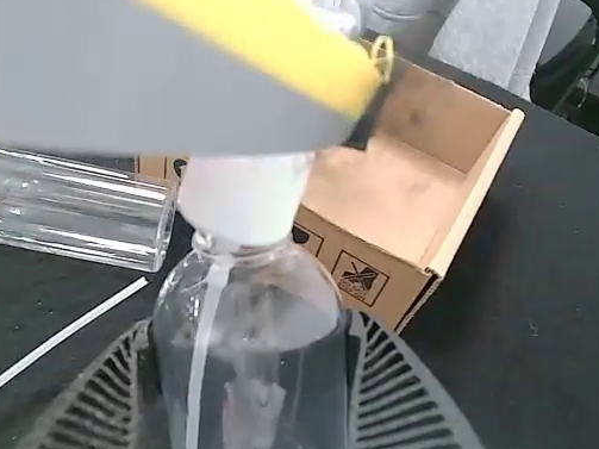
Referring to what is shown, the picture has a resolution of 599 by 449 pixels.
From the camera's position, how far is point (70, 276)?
0.750 feet

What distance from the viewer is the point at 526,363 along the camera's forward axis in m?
0.261

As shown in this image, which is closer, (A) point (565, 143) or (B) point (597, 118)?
(A) point (565, 143)

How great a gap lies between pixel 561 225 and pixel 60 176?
0.922 ft

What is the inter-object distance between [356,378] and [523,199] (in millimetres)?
270

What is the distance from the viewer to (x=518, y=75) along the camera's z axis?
0.655 metres

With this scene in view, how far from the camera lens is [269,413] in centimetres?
11.7

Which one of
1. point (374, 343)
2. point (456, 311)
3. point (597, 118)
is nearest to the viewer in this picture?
point (374, 343)

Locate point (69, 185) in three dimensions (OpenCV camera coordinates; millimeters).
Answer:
(-95, -16, 219)

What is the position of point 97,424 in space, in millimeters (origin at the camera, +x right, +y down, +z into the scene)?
(-37, 37, 97)

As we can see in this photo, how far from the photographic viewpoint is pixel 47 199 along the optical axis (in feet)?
0.709

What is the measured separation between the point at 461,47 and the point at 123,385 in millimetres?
629

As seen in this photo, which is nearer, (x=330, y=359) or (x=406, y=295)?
(x=330, y=359)

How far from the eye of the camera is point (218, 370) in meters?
0.112

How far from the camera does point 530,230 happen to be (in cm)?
32.6

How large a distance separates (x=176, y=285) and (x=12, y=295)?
0.136m

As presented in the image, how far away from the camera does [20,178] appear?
216mm

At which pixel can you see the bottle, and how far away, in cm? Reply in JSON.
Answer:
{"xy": [254, 424], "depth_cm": 11.8}
